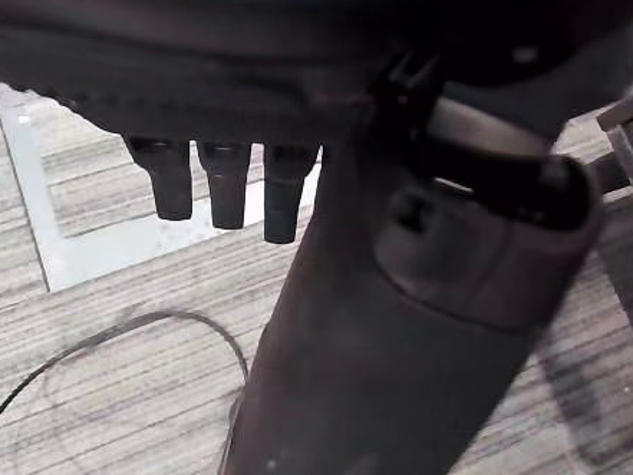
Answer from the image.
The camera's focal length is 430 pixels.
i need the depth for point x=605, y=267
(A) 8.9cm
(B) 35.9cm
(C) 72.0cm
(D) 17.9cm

(C)

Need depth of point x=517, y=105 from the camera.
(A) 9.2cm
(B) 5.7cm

(B)

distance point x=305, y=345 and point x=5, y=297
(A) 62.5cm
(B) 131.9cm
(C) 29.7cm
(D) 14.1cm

(A)

